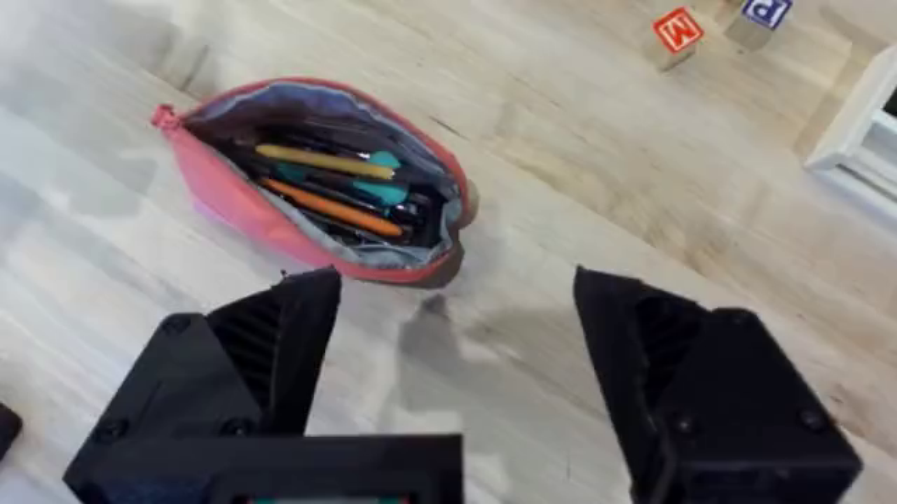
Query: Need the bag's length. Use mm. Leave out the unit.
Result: 199
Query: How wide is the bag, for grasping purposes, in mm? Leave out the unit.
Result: 115
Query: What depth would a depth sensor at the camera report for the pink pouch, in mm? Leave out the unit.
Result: 336
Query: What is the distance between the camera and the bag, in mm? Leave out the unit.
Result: 359
